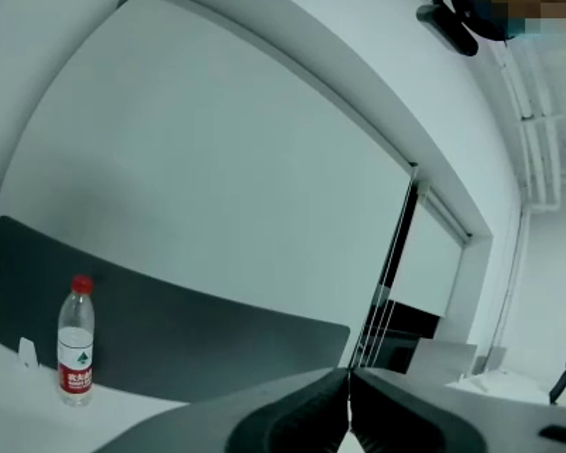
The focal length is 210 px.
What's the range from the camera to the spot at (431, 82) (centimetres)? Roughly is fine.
68
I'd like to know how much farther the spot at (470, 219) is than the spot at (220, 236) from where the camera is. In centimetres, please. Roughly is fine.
38
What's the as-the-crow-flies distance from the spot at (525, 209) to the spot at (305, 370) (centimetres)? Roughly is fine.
273
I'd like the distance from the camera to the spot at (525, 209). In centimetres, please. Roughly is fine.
136
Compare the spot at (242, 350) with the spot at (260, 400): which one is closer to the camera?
spot at (260, 400)
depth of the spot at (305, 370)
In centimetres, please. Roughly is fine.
44
